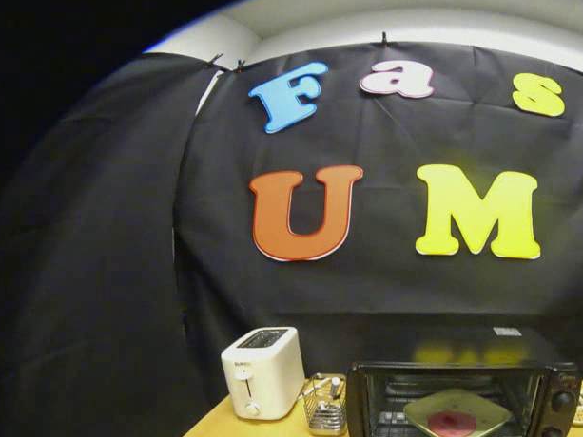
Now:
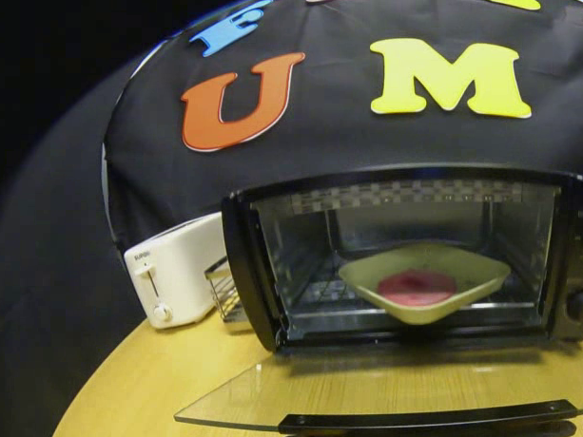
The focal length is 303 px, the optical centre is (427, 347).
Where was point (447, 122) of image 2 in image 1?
[474, 263]
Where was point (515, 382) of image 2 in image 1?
out of view
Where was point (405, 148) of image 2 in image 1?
[440, 291]
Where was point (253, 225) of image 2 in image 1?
[364, 387]
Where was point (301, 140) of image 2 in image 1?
[359, 272]
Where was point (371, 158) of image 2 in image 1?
[414, 297]
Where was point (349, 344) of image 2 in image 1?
out of view
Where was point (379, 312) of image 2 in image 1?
out of view
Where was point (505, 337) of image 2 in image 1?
out of view
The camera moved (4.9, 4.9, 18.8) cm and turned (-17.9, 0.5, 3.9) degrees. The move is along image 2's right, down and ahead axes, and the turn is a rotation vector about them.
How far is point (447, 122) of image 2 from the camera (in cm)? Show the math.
In image 1: (474, 263)
Lens distortion: too large to triangulate
Depth ~ 41.5 cm
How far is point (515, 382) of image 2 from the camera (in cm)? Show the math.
In image 1: out of view, so can't triangulate
Depth ~ 24.6 cm
